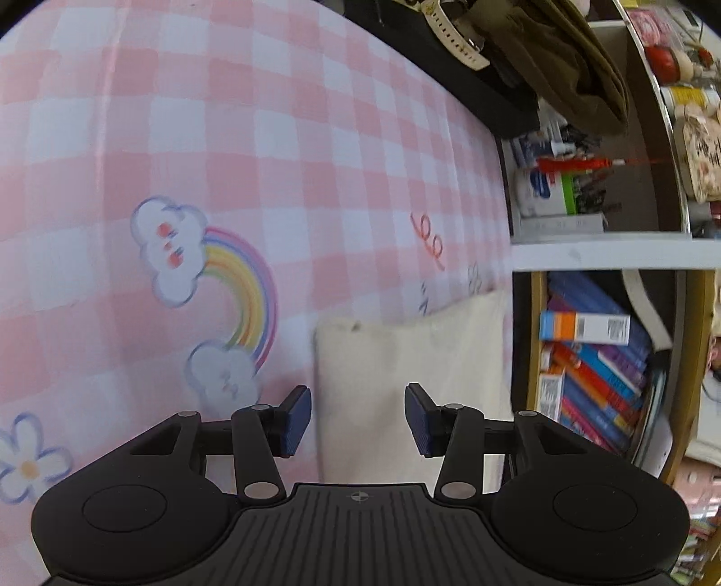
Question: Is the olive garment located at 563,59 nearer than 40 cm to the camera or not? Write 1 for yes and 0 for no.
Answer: 1

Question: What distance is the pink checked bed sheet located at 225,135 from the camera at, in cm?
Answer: 12.3 cm

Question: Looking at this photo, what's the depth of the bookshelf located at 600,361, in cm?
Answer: 45.9 cm

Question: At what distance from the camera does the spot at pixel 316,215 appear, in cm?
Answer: 16.7 cm

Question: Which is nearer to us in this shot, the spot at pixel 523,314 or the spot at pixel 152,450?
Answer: the spot at pixel 152,450

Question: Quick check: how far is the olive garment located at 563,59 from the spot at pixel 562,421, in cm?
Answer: 56.2 cm

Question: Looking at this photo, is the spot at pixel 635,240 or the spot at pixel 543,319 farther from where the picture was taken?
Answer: the spot at pixel 543,319

